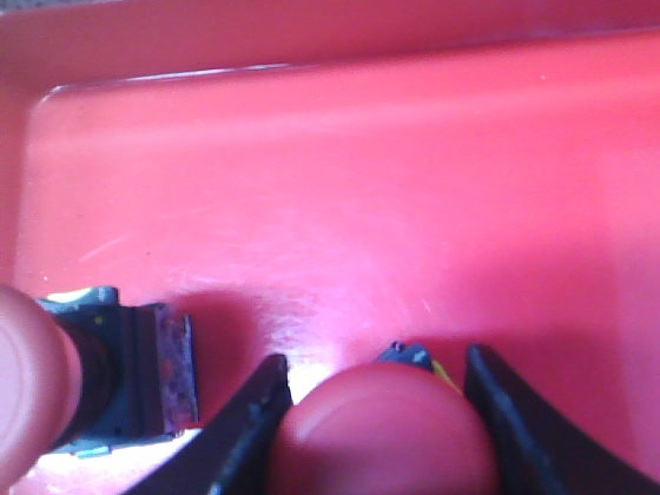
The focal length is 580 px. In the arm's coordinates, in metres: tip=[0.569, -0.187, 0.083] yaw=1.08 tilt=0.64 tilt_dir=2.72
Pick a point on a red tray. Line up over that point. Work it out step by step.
Red tray: at (349, 165)
Where the gripper would land: (388, 396)
Error right in the picture ≈ -0.013 m
Error up in the picture ≈ 0.070 m
Picture right, in the arm's axes = (cos(yaw), sin(yaw)) = (cos(1.08), sin(1.08)) = (0.471, 0.882)
Picture up, in the arm's axes = (-sin(yaw), cos(yaw)) = (-0.882, 0.471)
Move = error right × picture right + error up × picture up = -0.013 × (0.471, 0.882) + 0.070 × (-0.882, 0.471) = (-0.068, 0.022) m
Target = tip + move = (0.569, -0.187) + (-0.068, 0.022) = (0.501, -0.165) m
Distance to move = √((-0.068)² + 0.022²) = 0.071 m
Lined up already (within 0.02 m)? 0.071 ≥ 0.02, so no
